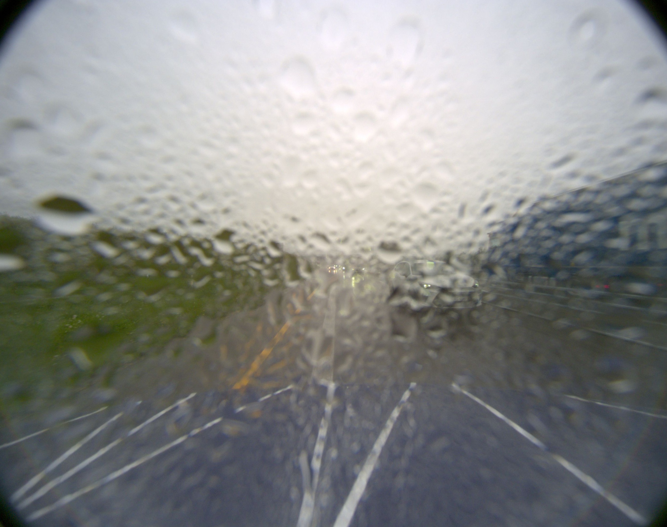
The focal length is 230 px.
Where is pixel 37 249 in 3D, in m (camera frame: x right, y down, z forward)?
(-27.01, -1.54, 21.30)

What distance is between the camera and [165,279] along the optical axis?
26.1m

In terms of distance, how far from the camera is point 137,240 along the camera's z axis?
29332 millimetres

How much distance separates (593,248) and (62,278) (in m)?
34.3

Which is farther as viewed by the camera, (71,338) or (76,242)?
(76,242)

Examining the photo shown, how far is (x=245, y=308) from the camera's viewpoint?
9.33 meters

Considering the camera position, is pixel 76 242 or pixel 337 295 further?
pixel 76 242

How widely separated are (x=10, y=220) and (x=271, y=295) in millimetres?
29909

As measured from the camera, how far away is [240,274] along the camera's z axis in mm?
31645

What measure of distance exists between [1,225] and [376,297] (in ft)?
114

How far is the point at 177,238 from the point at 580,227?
1635 inches

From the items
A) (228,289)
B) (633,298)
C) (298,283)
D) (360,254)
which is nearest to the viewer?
(633,298)

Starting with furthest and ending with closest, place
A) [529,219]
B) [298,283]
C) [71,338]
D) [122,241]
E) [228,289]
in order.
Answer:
1. [122,241]
2. [298,283]
3. [228,289]
4. [529,219]
5. [71,338]

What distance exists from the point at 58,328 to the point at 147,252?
25.0m

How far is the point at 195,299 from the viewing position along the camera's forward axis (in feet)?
44.3

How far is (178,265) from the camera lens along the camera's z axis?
29.4 meters

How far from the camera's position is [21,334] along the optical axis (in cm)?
677

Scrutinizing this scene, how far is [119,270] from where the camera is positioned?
77.8 ft

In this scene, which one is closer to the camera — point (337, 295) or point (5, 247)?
point (337, 295)

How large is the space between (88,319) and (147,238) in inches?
1066

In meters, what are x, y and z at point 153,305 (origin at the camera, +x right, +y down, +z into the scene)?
(-9.01, 1.95, 11.65)

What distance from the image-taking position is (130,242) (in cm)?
2818

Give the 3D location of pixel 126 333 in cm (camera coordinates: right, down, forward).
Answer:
(-617, 198, 695)
